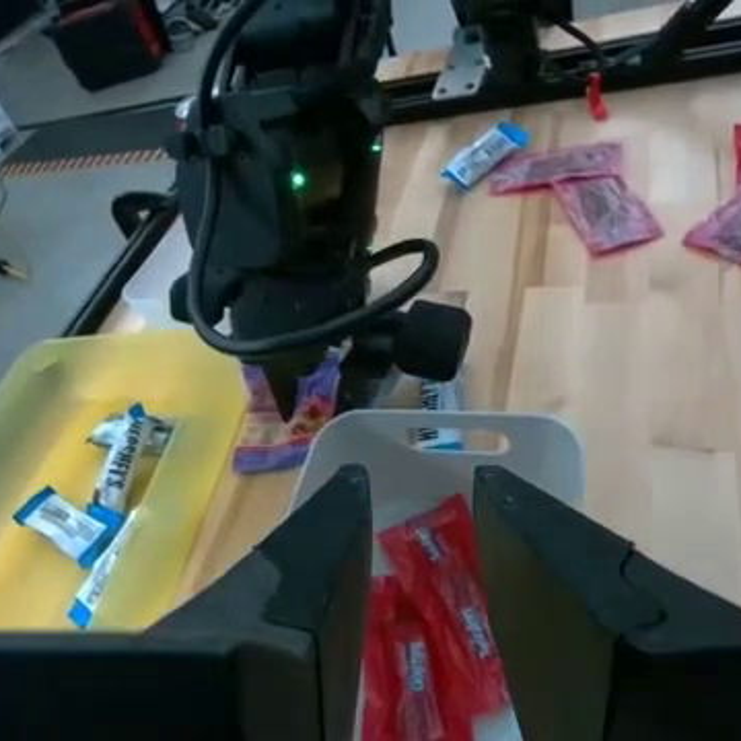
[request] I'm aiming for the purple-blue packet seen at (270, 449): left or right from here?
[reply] Left
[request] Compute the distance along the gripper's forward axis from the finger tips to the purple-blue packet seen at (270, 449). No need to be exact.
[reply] About 33 centimeters
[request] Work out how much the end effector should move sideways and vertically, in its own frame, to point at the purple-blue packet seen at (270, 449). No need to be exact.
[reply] Left by 8 centimeters, then down by 15 centimeters
